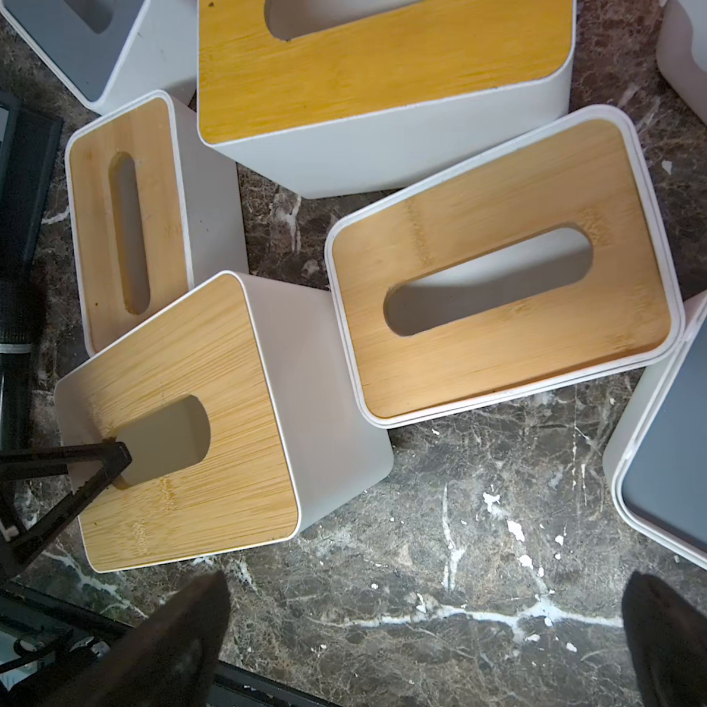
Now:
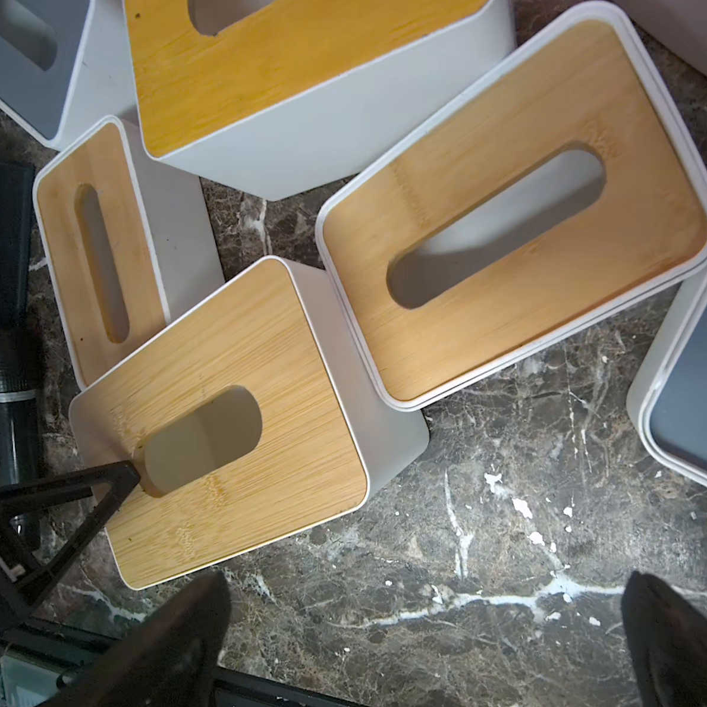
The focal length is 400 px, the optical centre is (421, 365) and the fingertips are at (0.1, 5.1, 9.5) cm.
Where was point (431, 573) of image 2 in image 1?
[418, 582]
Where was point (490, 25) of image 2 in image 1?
[554, 88]
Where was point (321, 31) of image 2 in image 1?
[394, 60]
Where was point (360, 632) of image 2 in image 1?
[339, 631]
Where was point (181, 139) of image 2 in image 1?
[238, 131]
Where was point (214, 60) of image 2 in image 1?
[283, 64]
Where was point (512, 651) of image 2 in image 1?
[489, 666]
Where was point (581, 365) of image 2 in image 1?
[590, 403]
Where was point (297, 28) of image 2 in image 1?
[372, 52]
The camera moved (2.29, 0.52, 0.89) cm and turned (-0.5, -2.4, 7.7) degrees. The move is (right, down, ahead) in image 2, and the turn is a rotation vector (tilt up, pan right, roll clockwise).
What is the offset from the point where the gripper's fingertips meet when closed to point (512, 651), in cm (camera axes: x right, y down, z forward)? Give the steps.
Match in image 1: (489, 666)
Lens distortion: small, but non-square pixels can throw off triangulation
Depth by eye ≈ 27.2 cm
Right of the camera ≈ 6.2 cm
Down from the camera ≈ 18.1 cm
Offset = (right, down, depth) − fingertips = (6.2, 18.1, 27.2) − (0.1, 5.1, 9.5) = (6.1, 13.0, 17.7) cm
If I closed now, would that point be between the fingertips? no
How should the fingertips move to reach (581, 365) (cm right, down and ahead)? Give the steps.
Match in image 1: (590, 403)
Lens distortion: small
With the camera's turn undone = (590, 403) rotated by (0.5, 2.4, -7.7) degrees = (613, 376)
Parallax in x = 613 − 581 = 32 px
Pixels from centre = 613 − 421 = 192 px
Depth = (focal length × move right − pixels from centre × move ahead) / parallax = (400 × 2.29 − 192 × 0.89) / 32 = (916 − 170.88) / 32 = 745.12 / 32 = 23.3 cm
Right of the camera = (x − centre x) × depth / focal length = (581 − 421) × 23.3 / 400 = 9.3 cm
Down from the camera = (y − centre y) × depth / focal length = (365 − 365) × 23.3 / 400 = 0.0 cm
Offset = (right, down, depth) − fingertips = (9.3, 0.0, 23.3) − (0.1, 5.1, 9.5) = (9.2, -5.1, 13.8) cm
If I closed now, would that point be between the fingertips? no
